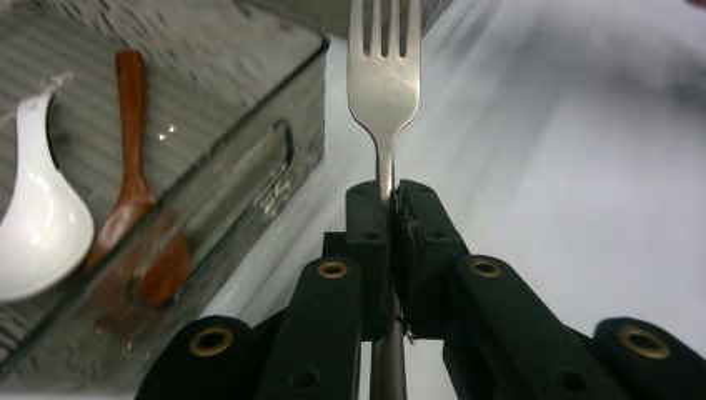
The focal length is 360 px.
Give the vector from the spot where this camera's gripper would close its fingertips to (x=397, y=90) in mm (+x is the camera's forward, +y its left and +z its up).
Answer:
(-2, -4, 41)

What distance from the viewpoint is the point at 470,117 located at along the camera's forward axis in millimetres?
232

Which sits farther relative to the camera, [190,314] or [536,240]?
[536,240]

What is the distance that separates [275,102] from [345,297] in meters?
0.09

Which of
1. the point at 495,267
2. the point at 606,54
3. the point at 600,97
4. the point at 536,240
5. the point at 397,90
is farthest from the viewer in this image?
the point at 606,54

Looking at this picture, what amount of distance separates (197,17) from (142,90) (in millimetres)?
62

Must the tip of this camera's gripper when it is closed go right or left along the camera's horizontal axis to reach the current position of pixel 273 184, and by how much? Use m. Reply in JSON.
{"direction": "left", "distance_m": 0.045}

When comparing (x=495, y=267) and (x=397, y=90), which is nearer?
(x=495, y=267)

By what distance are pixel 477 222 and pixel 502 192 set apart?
0.03 m

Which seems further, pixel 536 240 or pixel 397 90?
pixel 536 240

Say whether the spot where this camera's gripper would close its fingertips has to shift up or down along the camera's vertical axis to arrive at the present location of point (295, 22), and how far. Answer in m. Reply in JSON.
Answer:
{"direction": "up", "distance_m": 0.083}

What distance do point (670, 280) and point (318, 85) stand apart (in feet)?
0.66

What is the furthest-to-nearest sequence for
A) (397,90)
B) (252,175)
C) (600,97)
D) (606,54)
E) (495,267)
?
1. (606,54)
2. (600,97)
3. (252,175)
4. (397,90)
5. (495,267)

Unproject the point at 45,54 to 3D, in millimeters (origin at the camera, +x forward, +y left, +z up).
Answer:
(233, 200, 95)

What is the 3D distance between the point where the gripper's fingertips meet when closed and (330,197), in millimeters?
86

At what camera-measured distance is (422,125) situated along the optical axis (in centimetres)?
22.6

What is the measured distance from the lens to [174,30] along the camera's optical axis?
200 millimetres

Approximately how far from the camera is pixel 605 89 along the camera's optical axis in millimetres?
254

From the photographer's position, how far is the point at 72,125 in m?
0.21

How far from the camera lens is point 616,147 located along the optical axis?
22.7cm

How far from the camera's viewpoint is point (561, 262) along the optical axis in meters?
0.19

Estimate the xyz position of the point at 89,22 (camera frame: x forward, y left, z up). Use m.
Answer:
(0.242, 0.179, 0.121)

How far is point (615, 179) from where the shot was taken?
0.705ft

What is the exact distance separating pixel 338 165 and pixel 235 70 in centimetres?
7.8

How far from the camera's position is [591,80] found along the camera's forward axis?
258 mm

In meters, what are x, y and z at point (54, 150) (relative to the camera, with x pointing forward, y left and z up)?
(0.197, 0.165, 0.028)

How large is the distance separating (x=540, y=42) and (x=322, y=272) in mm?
288
